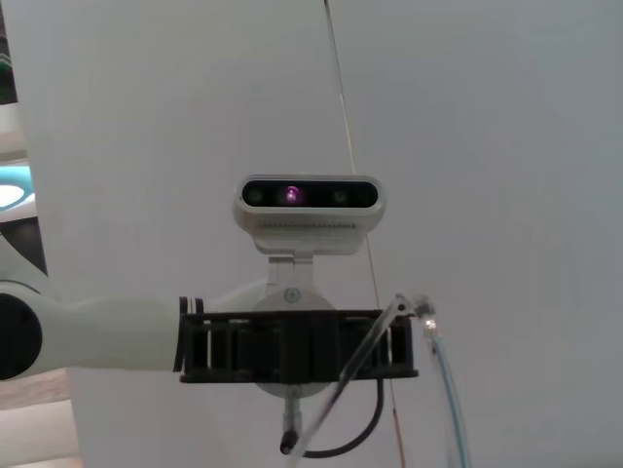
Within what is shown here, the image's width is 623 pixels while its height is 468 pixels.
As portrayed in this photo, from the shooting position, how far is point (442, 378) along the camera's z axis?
0.719m

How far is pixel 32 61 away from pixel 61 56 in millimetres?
38

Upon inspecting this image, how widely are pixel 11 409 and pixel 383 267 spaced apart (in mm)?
3674

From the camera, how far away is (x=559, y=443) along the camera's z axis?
723mm

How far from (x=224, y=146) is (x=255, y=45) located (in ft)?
0.423

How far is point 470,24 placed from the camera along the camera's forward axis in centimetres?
71.6

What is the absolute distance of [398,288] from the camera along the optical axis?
0.722 meters

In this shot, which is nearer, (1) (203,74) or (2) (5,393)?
(1) (203,74)

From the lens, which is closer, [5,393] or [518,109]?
[518,109]

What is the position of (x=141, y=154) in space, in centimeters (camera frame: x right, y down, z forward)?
(-21.7, -9.9, 72.8)

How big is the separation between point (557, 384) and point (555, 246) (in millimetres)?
168

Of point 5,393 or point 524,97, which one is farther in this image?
point 5,393

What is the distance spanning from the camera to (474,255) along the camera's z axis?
28.33 inches

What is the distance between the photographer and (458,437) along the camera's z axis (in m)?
0.718

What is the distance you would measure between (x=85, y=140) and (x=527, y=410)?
633 millimetres

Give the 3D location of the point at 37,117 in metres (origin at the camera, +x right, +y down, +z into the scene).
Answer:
(-0.346, -0.145, 0.733)

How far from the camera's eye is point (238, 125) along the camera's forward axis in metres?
0.724

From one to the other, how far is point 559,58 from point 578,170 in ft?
0.447

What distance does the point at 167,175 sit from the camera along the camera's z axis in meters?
0.726

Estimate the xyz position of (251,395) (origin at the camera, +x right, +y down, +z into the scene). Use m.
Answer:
(-0.082, 0.196, 0.726)

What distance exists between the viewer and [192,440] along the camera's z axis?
2.396 ft
